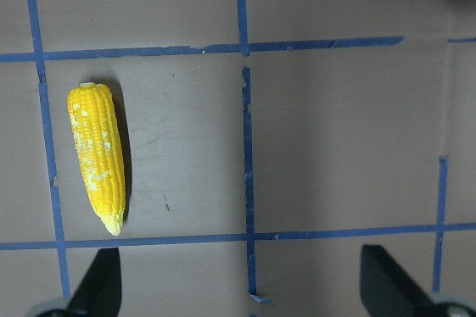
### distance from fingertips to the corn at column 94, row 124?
Approximately 0.302 metres.

